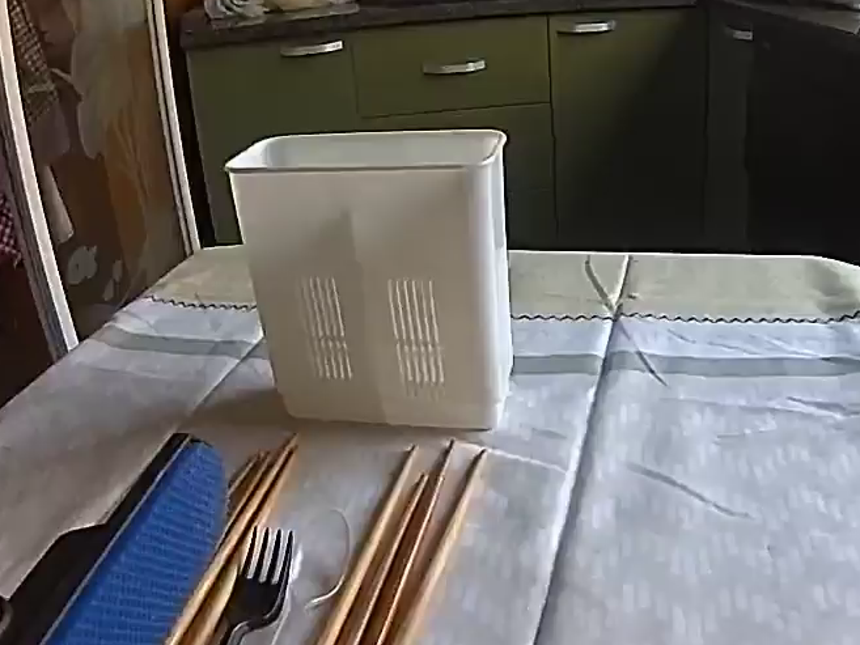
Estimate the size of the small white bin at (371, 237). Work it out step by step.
Actual size ~ 16.6 cm
Edges: (365, 134), (375, 421)
Size in the image = sqrt((375 - 365)**2 + (421 - 134)**2) = 287 px
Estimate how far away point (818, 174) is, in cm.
150.1
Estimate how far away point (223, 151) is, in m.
1.878
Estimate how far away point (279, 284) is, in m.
0.426
